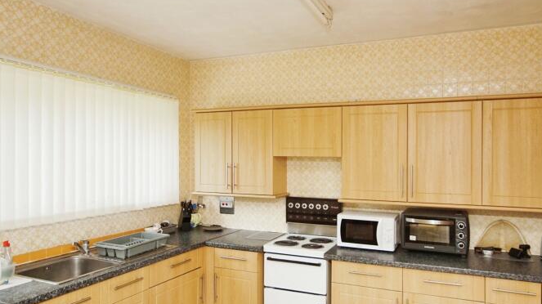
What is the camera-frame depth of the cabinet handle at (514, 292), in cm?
223.7
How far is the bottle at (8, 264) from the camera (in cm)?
205.5
